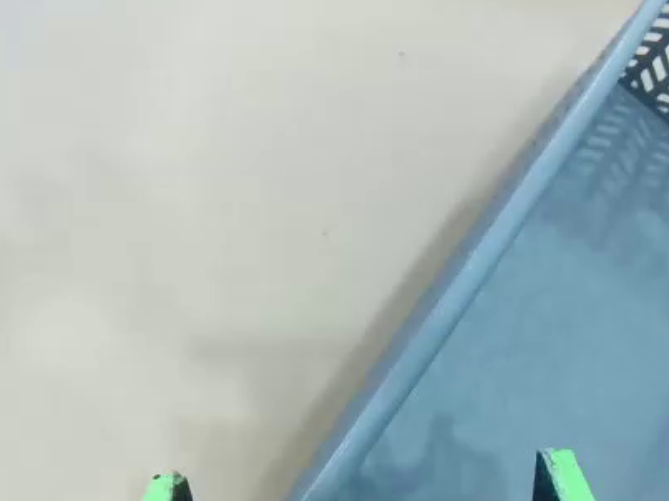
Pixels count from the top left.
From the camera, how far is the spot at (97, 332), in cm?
24.2 cm
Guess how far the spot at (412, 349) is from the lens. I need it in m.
0.128 m
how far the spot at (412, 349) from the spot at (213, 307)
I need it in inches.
5.5 in
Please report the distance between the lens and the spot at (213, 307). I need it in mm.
249 mm
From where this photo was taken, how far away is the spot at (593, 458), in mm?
244 mm
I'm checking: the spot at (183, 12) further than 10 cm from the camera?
yes
